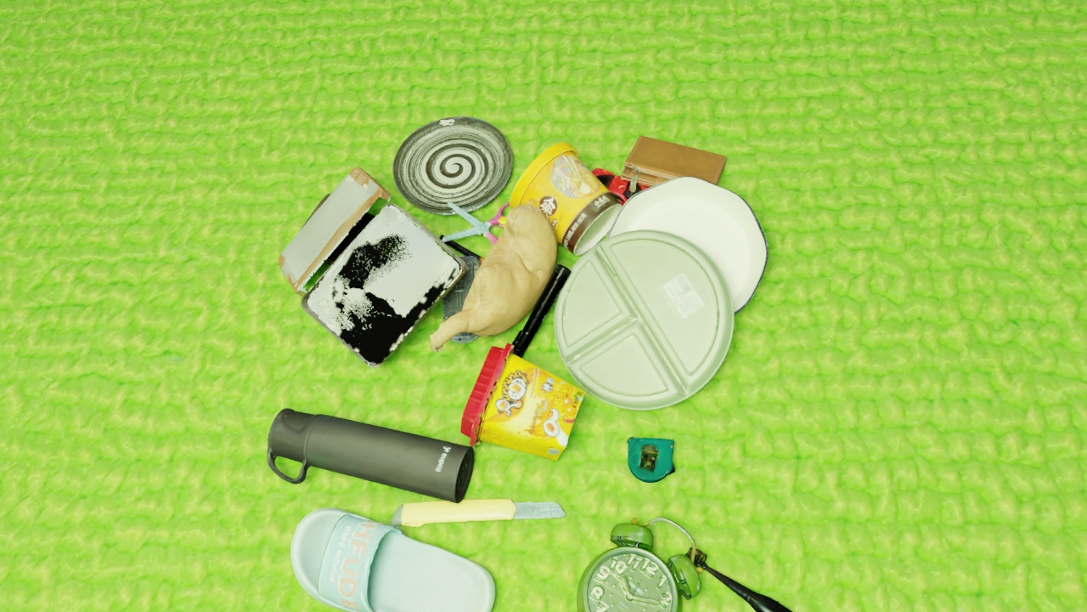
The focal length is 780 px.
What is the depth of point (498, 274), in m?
0.938
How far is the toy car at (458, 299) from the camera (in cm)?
104.1
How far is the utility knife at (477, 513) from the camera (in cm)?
92.0
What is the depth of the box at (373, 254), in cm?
101.2
